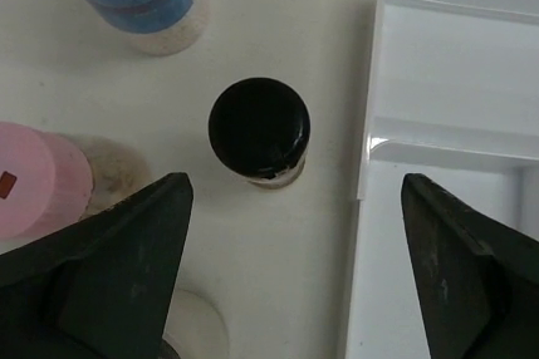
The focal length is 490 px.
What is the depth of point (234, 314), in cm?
28.1
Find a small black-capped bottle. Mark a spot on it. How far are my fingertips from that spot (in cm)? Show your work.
Where the fingertips would meet: at (294, 185), depth ≈ 14.9 cm
Small black-capped bottle: at (259, 128), depth ≈ 19.2 cm
Ahead = object depth - fingertip depth = 19.2 - 14.9 = 4.3 cm
Right of the fingertips ≈ -1.5 cm
Down from the fingertips ≈ -1.8 cm
Straight-line distance = √(ahead² + right² + down²) = √(4.3² + (-1.5)² + (-1.8)²) = 4.9 cm
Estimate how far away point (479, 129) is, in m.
0.302
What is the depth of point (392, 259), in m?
0.286
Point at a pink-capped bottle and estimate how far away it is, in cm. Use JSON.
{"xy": [5, 181], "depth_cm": 18.4}
